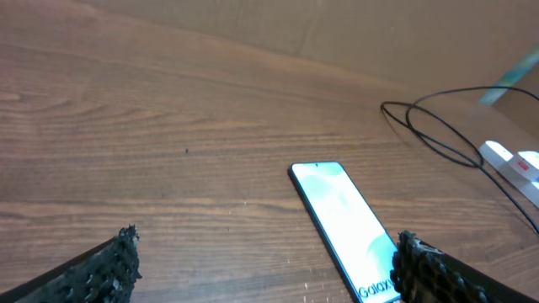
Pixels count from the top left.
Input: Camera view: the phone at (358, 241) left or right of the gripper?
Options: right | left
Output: right
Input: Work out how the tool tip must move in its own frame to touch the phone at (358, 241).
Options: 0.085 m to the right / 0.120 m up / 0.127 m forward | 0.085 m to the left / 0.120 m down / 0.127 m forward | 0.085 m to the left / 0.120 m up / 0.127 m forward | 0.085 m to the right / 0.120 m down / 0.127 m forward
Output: 0.085 m to the right / 0.120 m down / 0.127 m forward
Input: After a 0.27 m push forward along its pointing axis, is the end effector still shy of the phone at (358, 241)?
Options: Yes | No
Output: No
